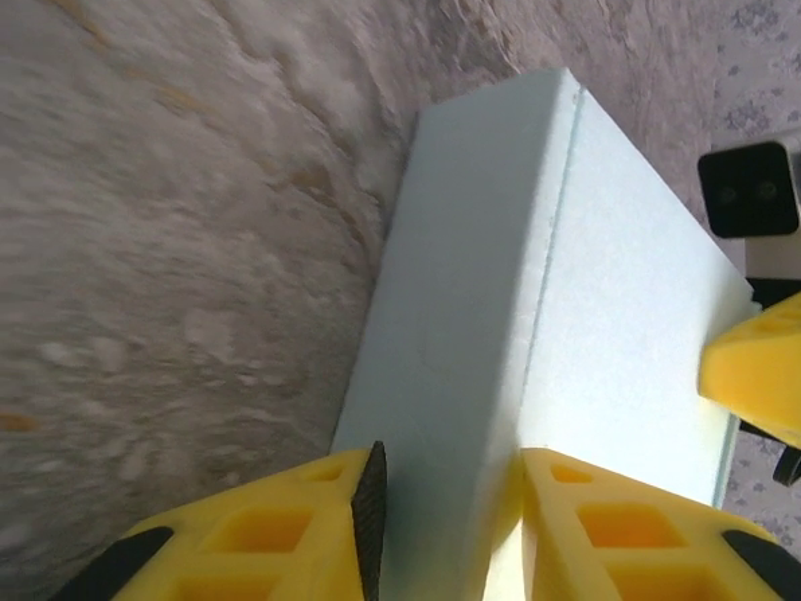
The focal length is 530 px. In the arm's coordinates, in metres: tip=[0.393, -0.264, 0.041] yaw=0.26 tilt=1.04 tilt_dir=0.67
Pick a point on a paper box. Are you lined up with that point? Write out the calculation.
Paper box: at (538, 265)
Going straight down, the gripper lands at: (444, 477)
Offset right in the image ≈ 0.012 m
Offset up in the image ≈ 0.038 m
Image right, in the arm's axes = (cos(yaw), sin(yaw)) = (cos(0.26), sin(0.26)) = (0.966, 0.257)
Image up, in the arm's axes = (-sin(yaw), cos(yaw)) = (-0.257, 0.966)
Move = offset right · image right + offset up · image up = 0.012 · (0.966, 0.257) + 0.038 · (-0.257, 0.966) = (0.002, 0.040) m
Goal = tip + move = (0.393, -0.264) + (0.002, 0.040) = (0.395, -0.224) m
Distance to move = √(0.002² + 0.040²) = 0.040 m
Lined up (within 0.02 m)? 0.040 ≥ 0.02, so no
